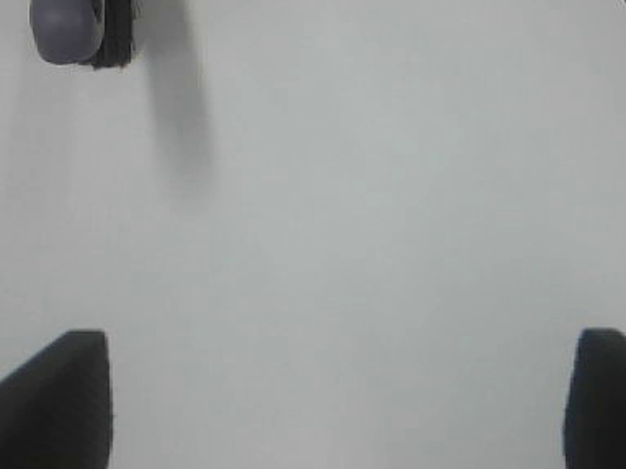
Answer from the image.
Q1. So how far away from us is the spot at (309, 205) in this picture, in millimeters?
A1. 435 millimeters

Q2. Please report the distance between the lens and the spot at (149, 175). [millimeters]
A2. 444 millimeters

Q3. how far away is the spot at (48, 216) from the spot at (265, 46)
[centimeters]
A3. 17 centimeters

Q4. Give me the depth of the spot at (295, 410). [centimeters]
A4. 37 centimeters

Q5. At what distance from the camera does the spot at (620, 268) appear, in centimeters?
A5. 41 centimeters

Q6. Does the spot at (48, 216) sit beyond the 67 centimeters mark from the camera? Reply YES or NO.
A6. NO

